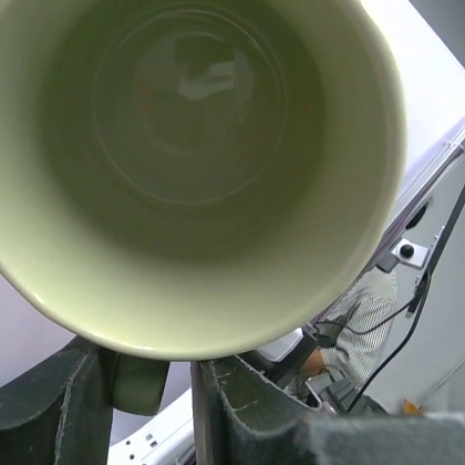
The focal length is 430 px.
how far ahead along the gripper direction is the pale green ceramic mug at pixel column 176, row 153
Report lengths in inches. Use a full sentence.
Measured along the approach axis, the fingertips are short of the pale green ceramic mug at pixel column 176, row 153 by 1.8 in.
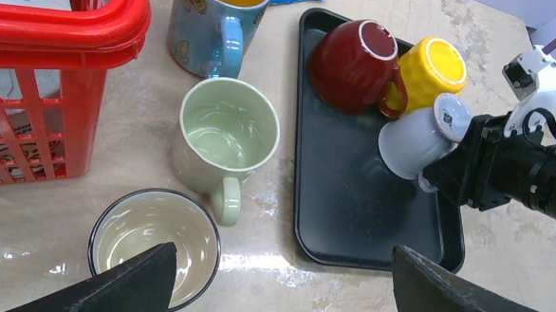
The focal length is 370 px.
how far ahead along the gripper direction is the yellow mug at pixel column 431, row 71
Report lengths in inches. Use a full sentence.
Measured along the approach axis, the fingertips are short of the yellow mug at pixel column 431, row 71 by 13.2 in.
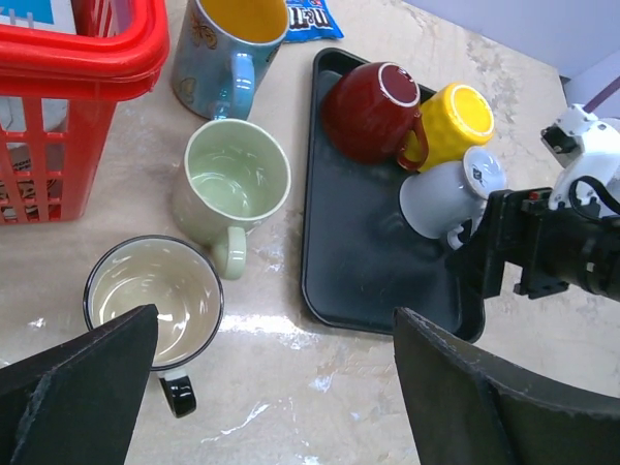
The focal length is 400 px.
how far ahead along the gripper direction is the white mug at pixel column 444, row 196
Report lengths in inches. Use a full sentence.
Measured along the approach axis, the fingertips are short of the white mug at pixel column 444, row 196 by 10.2 in.
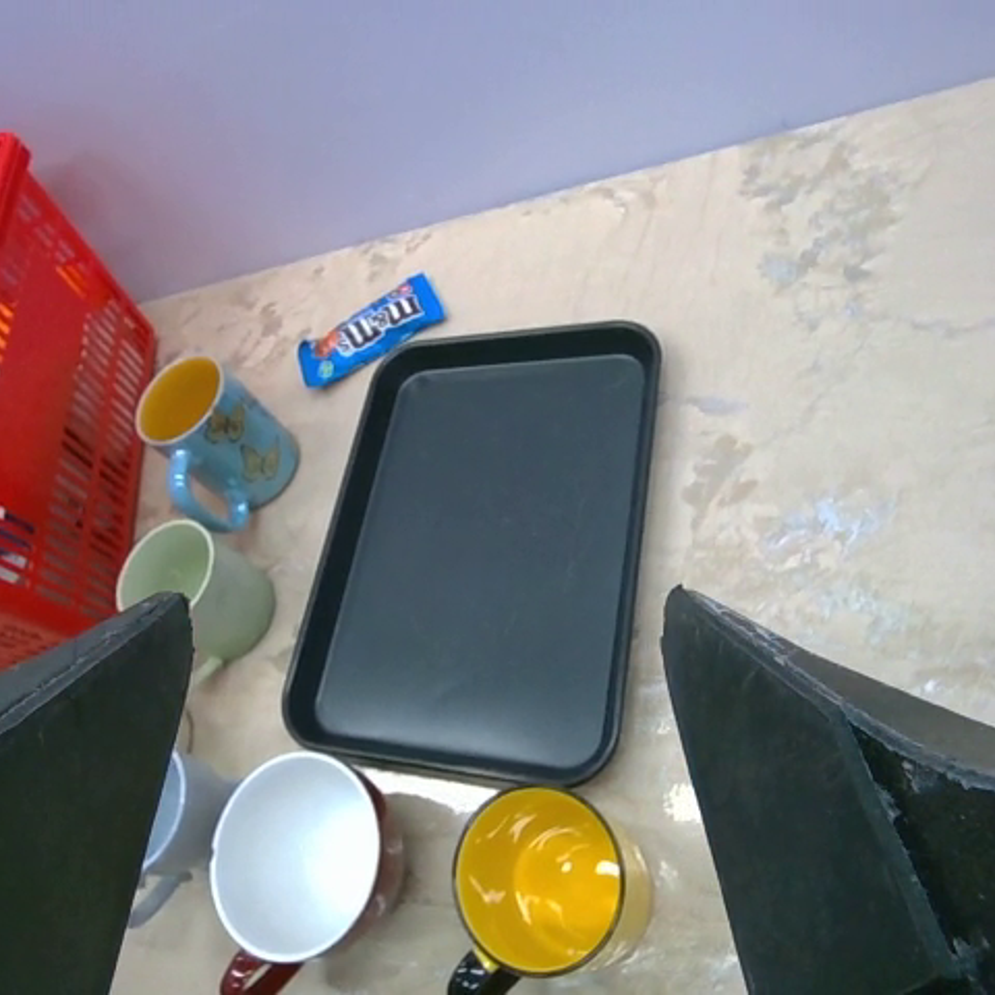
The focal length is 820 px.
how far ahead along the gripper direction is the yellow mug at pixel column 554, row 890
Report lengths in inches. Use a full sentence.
Measured along the approach axis, the fingertips are short of the yellow mug at pixel column 554, row 890 by 1.7 in.
